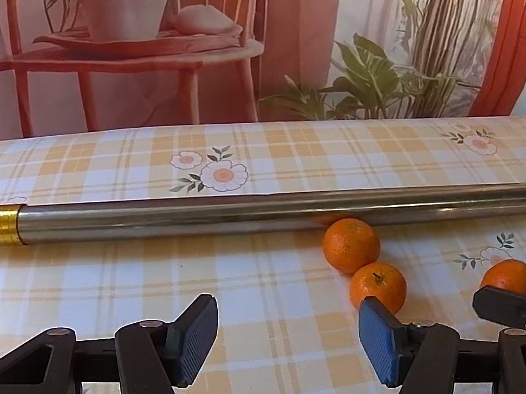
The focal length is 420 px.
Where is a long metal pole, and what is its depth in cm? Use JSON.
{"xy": [294, 211], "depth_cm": 28.4}
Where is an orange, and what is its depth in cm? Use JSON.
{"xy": [351, 244], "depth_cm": 26.2}
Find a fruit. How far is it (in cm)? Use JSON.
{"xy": [512, 275], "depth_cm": 20.6}
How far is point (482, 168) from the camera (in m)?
0.38
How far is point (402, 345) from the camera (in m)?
0.10
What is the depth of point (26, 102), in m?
0.64
